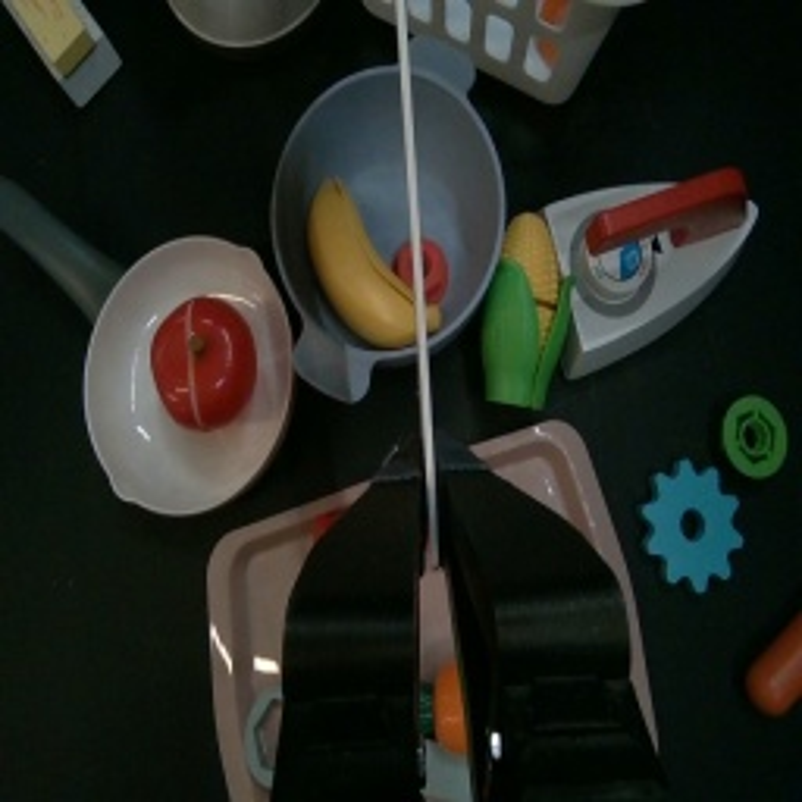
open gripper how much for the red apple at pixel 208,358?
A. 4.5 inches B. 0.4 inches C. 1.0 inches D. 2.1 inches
D
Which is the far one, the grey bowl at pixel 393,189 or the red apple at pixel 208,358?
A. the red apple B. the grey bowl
B
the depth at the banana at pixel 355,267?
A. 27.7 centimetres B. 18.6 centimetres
A
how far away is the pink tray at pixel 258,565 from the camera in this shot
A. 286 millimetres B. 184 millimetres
A
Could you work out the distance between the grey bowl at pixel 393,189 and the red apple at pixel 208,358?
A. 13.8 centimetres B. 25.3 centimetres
A
